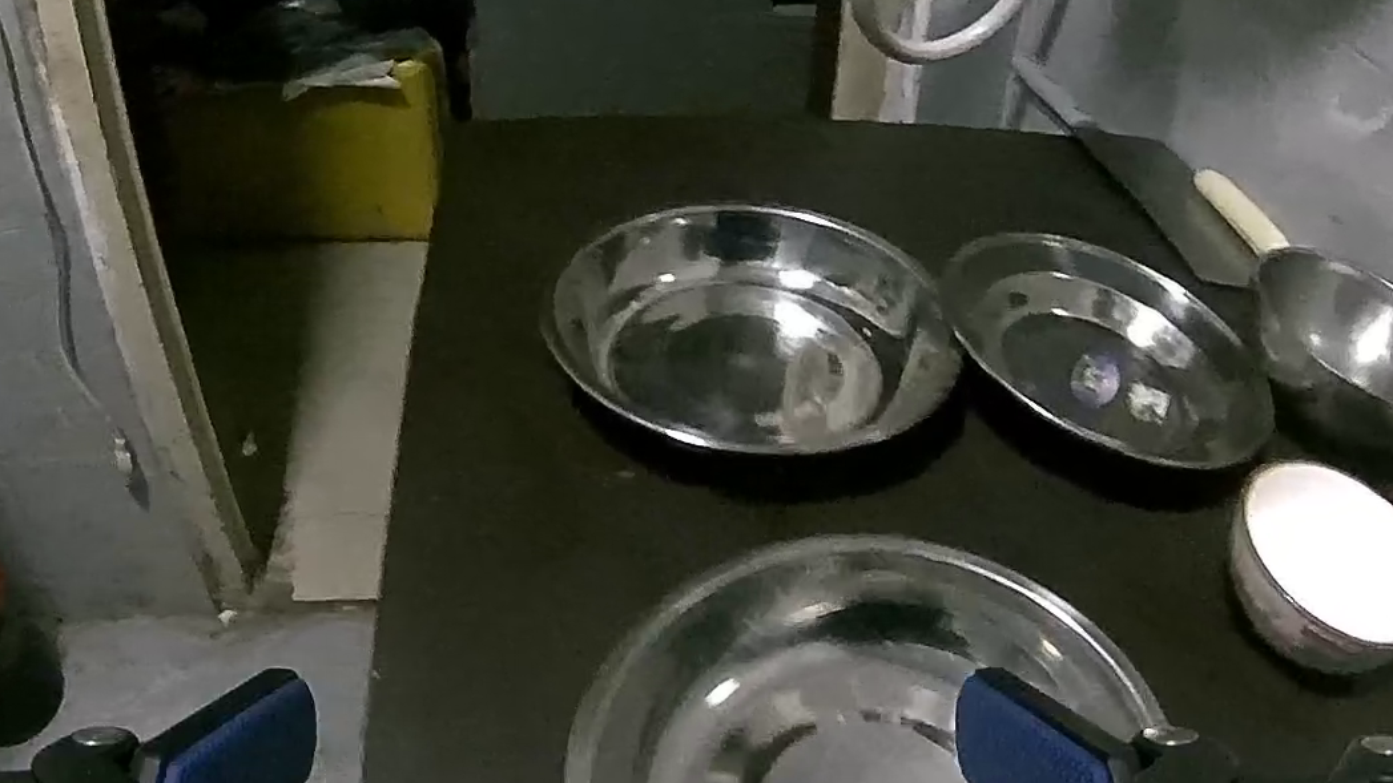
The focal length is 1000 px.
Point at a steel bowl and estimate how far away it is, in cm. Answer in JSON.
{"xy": [724, 330], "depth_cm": 42.7}
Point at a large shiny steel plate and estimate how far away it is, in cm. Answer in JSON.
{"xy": [760, 762], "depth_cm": 25.9}
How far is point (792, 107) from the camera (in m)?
1.25
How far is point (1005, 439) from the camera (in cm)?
38.1
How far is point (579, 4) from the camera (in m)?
1.13
